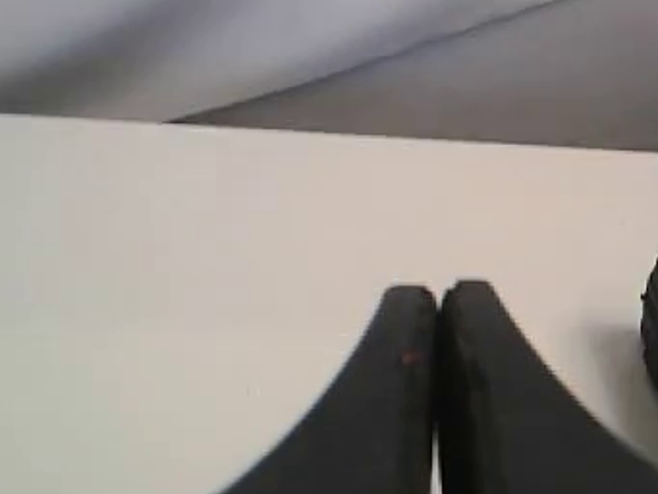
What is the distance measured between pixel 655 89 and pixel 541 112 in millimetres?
126

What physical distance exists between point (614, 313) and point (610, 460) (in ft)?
1.509

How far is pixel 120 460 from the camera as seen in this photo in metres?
0.409

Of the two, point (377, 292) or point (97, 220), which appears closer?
point (377, 292)

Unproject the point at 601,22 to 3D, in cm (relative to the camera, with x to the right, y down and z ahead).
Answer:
(27.4, -22.6, 92.2)

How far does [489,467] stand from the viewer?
0.077 metres

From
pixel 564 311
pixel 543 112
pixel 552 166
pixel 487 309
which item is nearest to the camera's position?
pixel 487 309

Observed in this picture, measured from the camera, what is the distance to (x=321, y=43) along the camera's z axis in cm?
90.4

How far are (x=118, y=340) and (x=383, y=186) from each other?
216 mm

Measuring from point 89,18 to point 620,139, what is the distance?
0.557m

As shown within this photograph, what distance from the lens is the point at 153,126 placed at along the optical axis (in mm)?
668

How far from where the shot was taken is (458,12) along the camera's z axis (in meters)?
0.898

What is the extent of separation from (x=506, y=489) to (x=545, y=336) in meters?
0.435

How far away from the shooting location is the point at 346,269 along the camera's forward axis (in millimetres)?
536

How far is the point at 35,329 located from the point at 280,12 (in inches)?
19.21

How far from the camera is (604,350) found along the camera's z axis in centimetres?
48.8

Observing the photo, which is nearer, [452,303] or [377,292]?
[452,303]

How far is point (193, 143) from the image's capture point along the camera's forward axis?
0.650 meters

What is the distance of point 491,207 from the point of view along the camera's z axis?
0.606 meters

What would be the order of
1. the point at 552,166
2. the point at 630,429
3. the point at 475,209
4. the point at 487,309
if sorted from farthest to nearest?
the point at 552,166, the point at 475,209, the point at 630,429, the point at 487,309

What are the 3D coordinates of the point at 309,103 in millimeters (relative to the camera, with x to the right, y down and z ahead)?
(-20, -143, 944)

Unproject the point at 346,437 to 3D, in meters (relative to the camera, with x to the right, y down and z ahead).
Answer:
(0.002, 0.016, 0.082)

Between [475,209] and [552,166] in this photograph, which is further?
[552,166]
